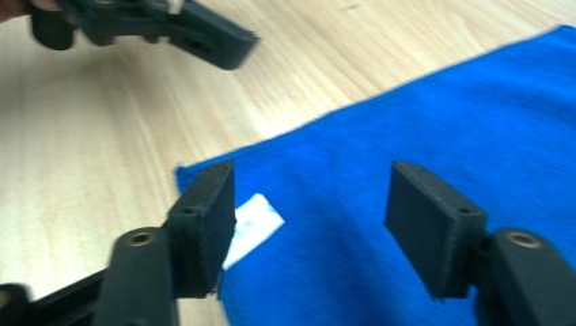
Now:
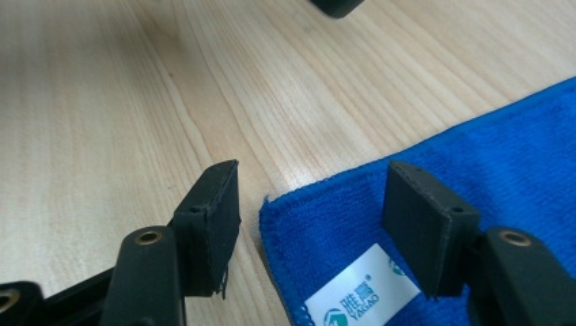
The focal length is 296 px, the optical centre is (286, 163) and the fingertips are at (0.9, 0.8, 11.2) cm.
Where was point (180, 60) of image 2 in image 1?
[139, 76]
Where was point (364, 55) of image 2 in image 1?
[277, 64]
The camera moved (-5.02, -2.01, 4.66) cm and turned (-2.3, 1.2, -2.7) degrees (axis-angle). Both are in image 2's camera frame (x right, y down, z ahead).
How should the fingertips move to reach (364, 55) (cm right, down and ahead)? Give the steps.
Same point in image 1: (277, 64)
Lens distortion: small
Corrected for the turn = (277, 64) rotated by (2.3, -1.2, 2.7) degrees = (276, 50)
Disparity in x = 276 - 364 = -88 px
Pixels from centre = 276 - 286 = -10 px
Depth = (focal length * move right - pixels from centre * move ahead) / disparity = (296 * (-5.02) - (-10) * 4.66) / (-88) = (-1485.92 - (-46.6)) / (-88) = -1439.32 / (-88) = 16.4 cm
Right of the camera = (x - centre x) * depth / focal length = (364 - 286) * 16.4 / 296 = 4.3 cm
Down from the camera = (y - centre y) * depth / focal length = (55 - 163) * 16.4 / 296 = -6.0 cm
Offset = (right, down, depth) - fingertips = (4.3, -6.0, 16.4) - (0.9, 0.8, 11.2) = (3.4, -6.8, 5.2) cm
Between the fingers? no
